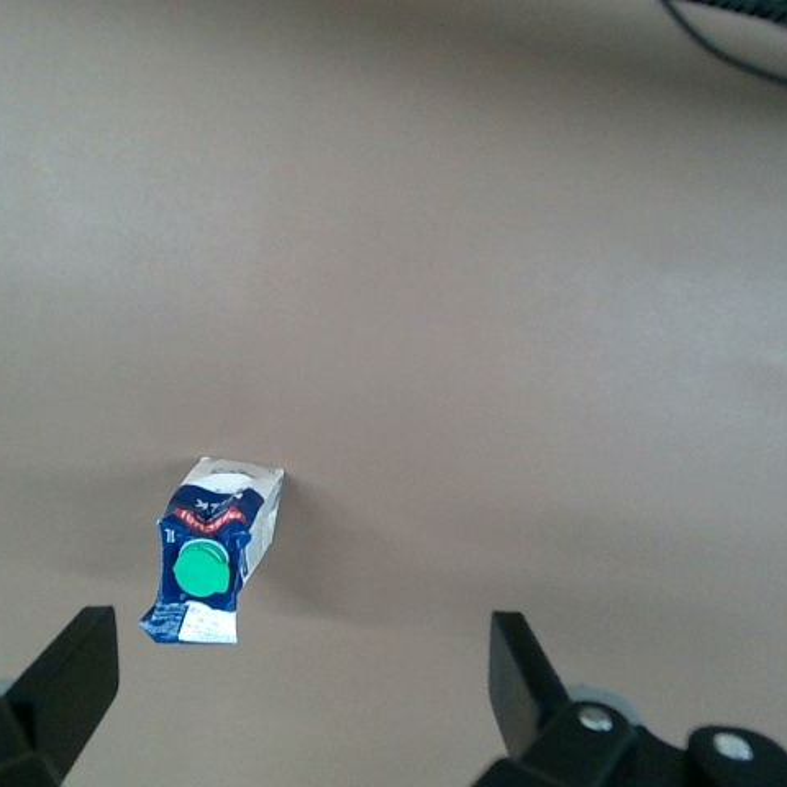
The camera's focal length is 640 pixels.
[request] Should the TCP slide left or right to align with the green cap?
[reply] Left.
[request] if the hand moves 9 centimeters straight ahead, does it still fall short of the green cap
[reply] Yes.
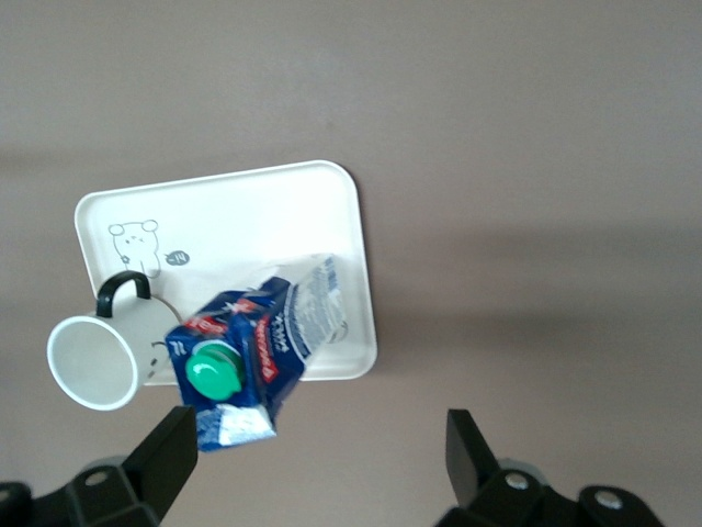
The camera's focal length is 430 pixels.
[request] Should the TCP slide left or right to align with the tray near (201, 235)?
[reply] Left.
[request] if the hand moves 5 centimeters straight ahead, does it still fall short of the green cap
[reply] Yes.
